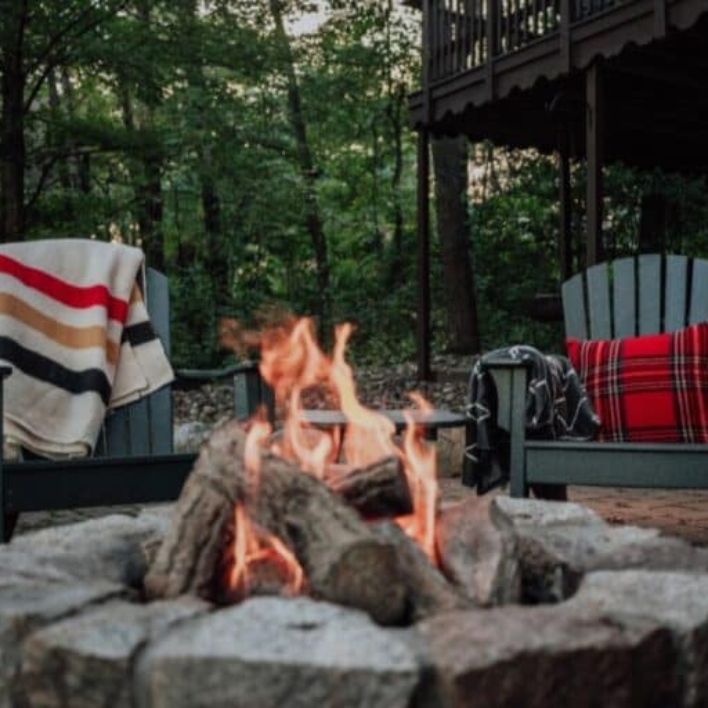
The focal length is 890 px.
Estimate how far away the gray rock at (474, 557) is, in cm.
140.2
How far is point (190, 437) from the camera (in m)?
5.035
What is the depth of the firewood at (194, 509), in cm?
139.3
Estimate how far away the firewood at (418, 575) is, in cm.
125.7
